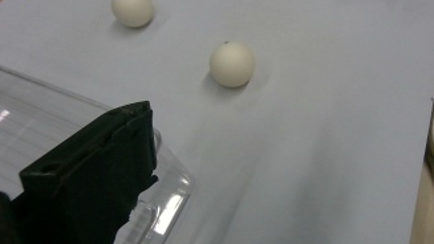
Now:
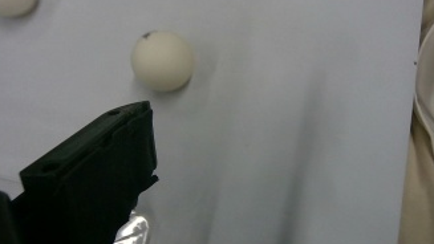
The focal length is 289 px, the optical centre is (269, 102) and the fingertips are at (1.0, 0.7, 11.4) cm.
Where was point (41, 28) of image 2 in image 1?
[149, 37]
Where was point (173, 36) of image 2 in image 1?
[244, 47]
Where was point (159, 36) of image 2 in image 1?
[235, 45]
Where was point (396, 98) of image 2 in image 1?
[413, 122]
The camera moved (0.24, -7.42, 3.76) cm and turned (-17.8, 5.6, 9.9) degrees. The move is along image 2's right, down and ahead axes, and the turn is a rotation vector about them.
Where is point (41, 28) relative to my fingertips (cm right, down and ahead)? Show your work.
In image 1: (149, 37)
Lens distortion: small
With the camera's turn undone = (149, 37) rotated by (17.8, -5.6, -9.9) degrees = (77, -44)
Shift in y = -44 − 28 = -72 px
Pixels from centre = -44 − 102 = -146 px
Depth = (focal length × move down − pixels from centre × move ahead) ÷ shift = (289 × (-7.42) − (-146) × 3.76) ÷ (-72) = (-2144.38 − (-548.96)) ÷ (-72) = -1595.42 ÷ (-72) = 22.2 cm
Right of the camera ≈ -17.7 cm
Down from the camera ≈ -5.7 cm
Offset = (right, down, depth) − fingertips = (-17.7, -5.7, 22.2) − (1.0, 0.7, 11.4) = (-18.7, -6.4, 10.8) cm
Would the fingertips close on that exact spot? no
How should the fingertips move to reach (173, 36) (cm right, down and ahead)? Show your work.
In image 1: (244, 47)
Lens distortion: small
With the camera's turn undone = (244, 47) rotated by (17.8, -5.6, -9.9) degrees = (192, -48)
Shift in y = -48 − 36 = -84 px
Pixels from centre = -48 − 102 = -150 px
Depth = (focal length × move down − pixels from centre × move ahead) ÷ shift = (289 × (-7.42) − (-150) × 3.76) ÷ (-84) = (-2144.38 − (-564)) ÷ (-84) = -1580.38 ÷ (-84) = 18.8 cm
Right of the camera = (x − centre x) × depth ÷ focal length = (173 − 269) × 18.8 ÷ 289 = -6.2 cm
Down from the camera = (y − centre y) × depth ÷ focal length = (36 − 102) × 18.8 ÷ 289 = -4.3 cm
Offset = (right, down, depth) − fingertips = (-6.2, -4.3, 18.8) − (1.0, 0.7, 11.4) = (-7.2, -5.0, 7.4) cm
Would the fingertips close on that exact spot? no
